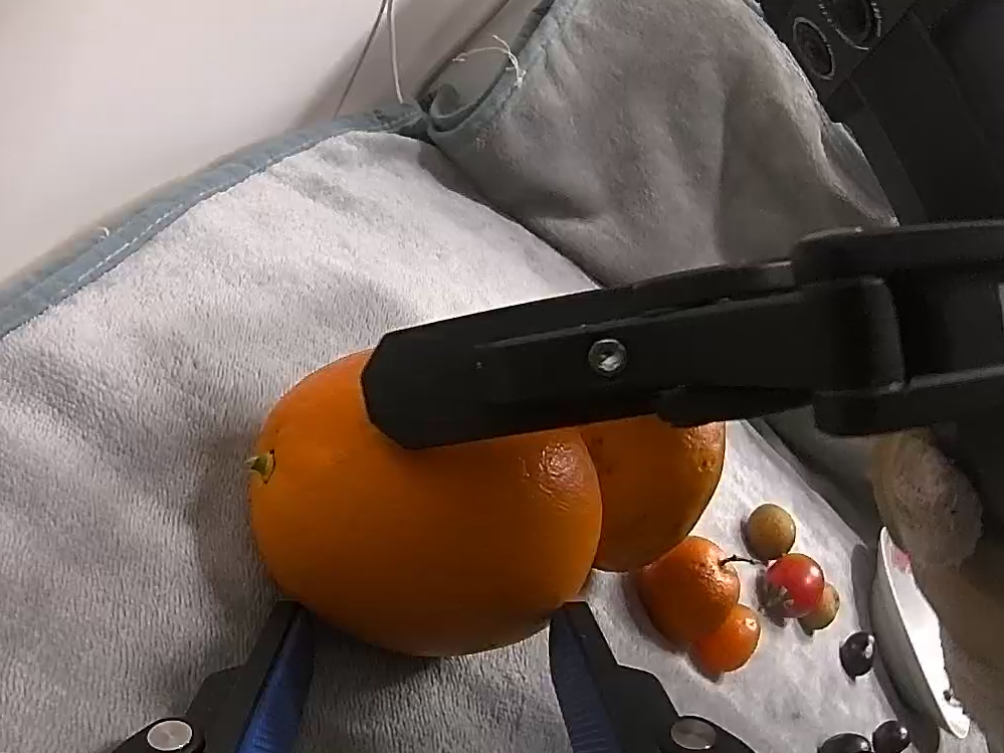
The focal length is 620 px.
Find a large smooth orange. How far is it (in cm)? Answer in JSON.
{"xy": [452, 550], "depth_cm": 10.5}
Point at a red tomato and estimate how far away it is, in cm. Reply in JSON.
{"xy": [793, 586], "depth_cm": 24.5}
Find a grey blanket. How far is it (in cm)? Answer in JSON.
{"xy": [11, 554], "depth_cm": 9.5}
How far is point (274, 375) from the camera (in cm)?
16.2
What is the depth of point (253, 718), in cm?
8.1
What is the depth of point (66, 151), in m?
0.124
